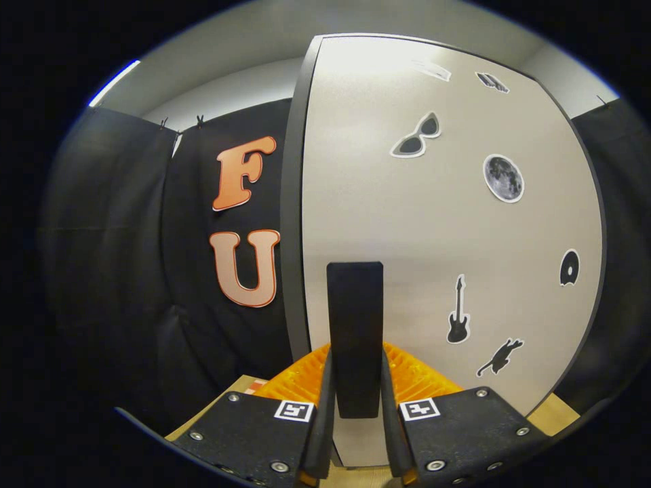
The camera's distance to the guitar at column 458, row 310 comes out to fourteen centimetres.
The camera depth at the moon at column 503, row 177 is thirteen centimetres.
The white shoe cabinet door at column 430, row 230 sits fourteen centimetres from the camera.
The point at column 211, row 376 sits seventy-seven centimetres from the camera.
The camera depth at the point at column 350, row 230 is fifteen centimetres.
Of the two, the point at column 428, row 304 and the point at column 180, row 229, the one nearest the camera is the point at column 428, row 304.
